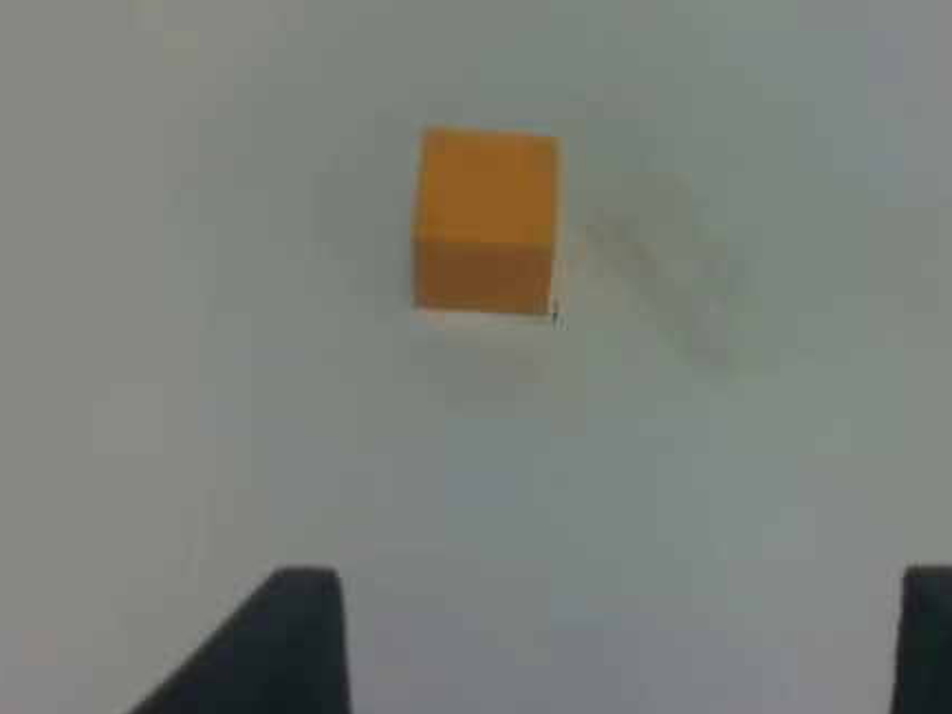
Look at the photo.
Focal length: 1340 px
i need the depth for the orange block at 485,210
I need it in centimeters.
The orange block at 485,210 sits about 38.1 cm away.

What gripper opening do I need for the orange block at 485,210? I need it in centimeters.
That'd be about 4.0 cm.

